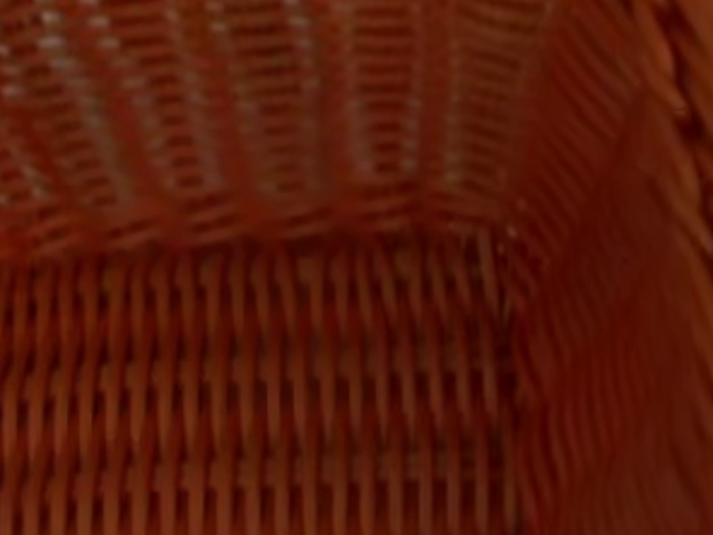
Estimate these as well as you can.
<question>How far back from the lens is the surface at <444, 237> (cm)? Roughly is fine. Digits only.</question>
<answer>33</answer>
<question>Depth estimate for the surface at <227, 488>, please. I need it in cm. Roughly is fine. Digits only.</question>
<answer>30</answer>
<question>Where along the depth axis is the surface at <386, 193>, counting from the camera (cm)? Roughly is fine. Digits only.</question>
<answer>32</answer>
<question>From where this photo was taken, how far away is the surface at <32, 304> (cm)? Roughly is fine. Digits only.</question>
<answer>33</answer>
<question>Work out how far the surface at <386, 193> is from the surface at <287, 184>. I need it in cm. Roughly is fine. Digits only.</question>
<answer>2</answer>
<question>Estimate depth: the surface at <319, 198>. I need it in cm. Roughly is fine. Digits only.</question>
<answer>32</answer>
